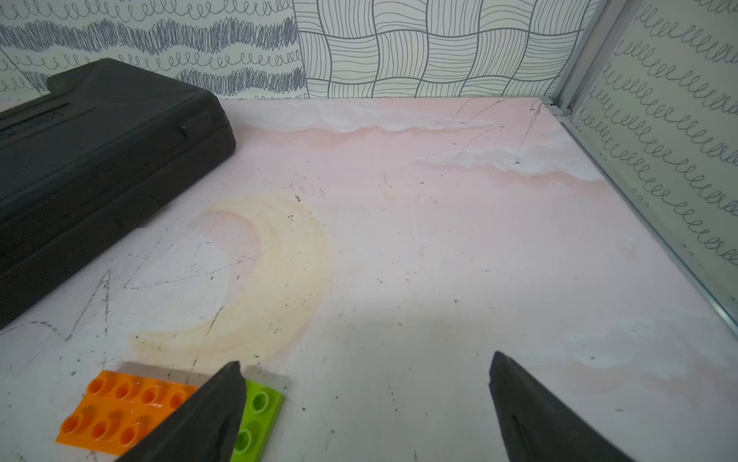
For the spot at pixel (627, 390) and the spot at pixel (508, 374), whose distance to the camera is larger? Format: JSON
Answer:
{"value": "spot at pixel (627, 390)"}
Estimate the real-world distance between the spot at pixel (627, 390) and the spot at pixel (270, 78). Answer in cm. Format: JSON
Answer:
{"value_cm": 47}
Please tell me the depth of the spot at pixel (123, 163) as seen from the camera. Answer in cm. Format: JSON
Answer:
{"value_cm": 20}
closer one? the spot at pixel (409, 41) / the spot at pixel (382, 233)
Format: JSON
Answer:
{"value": "spot at pixel (382, 233)"}
